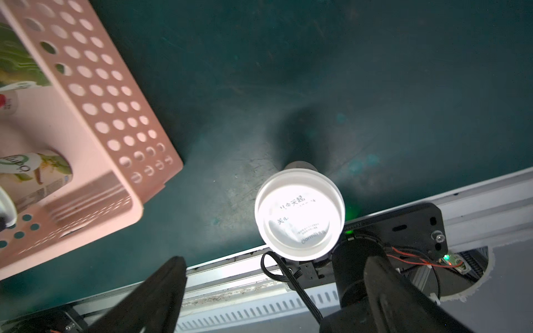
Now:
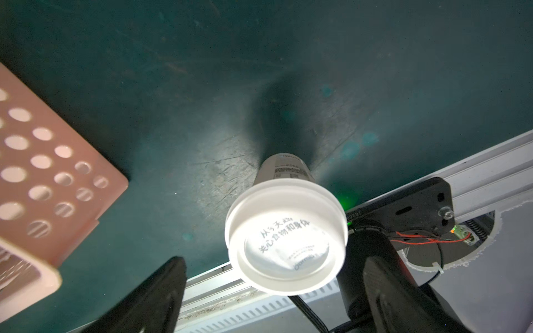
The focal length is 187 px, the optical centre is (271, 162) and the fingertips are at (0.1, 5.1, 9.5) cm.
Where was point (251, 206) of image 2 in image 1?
[278, 181]
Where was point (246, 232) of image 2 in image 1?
[271, 202]
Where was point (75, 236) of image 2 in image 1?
[152, 189]
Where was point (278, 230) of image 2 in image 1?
[293, 207]
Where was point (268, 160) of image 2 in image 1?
[290, 164]
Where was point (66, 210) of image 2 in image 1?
[149, 171]
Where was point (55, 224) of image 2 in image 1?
[143, 177]
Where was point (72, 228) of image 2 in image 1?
[151, 184]
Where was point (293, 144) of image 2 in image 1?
[311, 155]
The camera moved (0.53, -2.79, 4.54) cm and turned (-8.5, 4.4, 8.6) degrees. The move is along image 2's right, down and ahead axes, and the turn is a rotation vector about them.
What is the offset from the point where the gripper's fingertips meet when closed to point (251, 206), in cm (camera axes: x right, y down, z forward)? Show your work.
In image 1: (278, 181)
Lens distortion: small
With the camera's turn undone = (278, 181) rotated by (8.5, -4.4, -8.6) degrees = (264, 153)
Parallax in y = 153 − 206 = -53 px
Pixels from centre = 153 − 162 = -9 px
Depth = (focal length × move down − pixels from centre × move ahead) / parallax = (187 × (-2.79) − (-9) × 4.54) / (-53) = (-521.73 − (-40.86)) / (-53) = -480.87 / (-53) = 9.1 cm
Right of the camera = (x − centre x) × depth / focal length = (251 − 271) × 9.1 / 187 = -1.0 cm
Down from the camera = (y − centre y) × depth / focal length = (206 − 162) × 9.1 / 187 = 2.1 cm
Offset = (right, down, depth) − fingertips = (-1.0, 2.1, 9.1) − (0.1, 5.1, 9.5) = (-1.1, -3.0, -0.4) cm
Is that point where the fingertips would close? no
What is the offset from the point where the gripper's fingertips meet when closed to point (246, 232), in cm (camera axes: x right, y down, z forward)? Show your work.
In image 1: (271, 202)
Lens distortion: small
With the camera's turn undone = (271, 202) rotated by (8.5, -4.4, -8.6) degrees = (261, 174)
Parallax in y = 174 − 232 = -58 px
Pixels from centre = 174 − 162 = 12 px
Depth = (focal length × move down − pixels from centre × move ahead) / parallax = (187 × (-2.79) − 12 × 4.54) / (-58) = (-521.73 − 54.48) / (-58) = -576.21 / (-58) = 9.9 cm
Right of the camera ≈ -1.4 cm
Down from the camera ≈ 3.5 cm
Offset = (right, down, depth) − fingertips = (-1.4, 3.5, 9.9) − (0.1, 5.1, 9.5) = (-1.5, -1.6, 0.4) cm
Is that point where the fingertips would close? maybe
